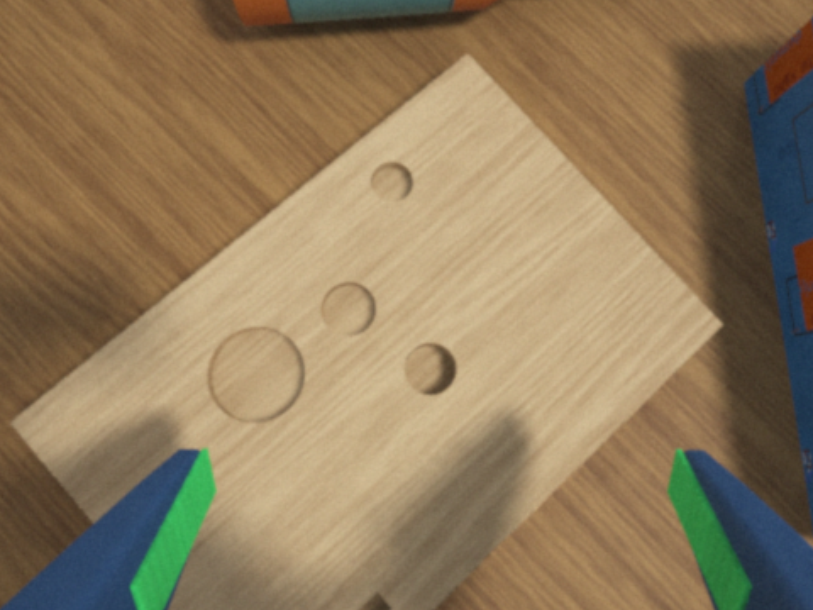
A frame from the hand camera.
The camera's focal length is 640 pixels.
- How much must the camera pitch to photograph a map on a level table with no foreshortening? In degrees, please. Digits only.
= 10
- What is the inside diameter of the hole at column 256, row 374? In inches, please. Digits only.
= 1
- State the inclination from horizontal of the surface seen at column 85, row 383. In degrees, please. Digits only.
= 0
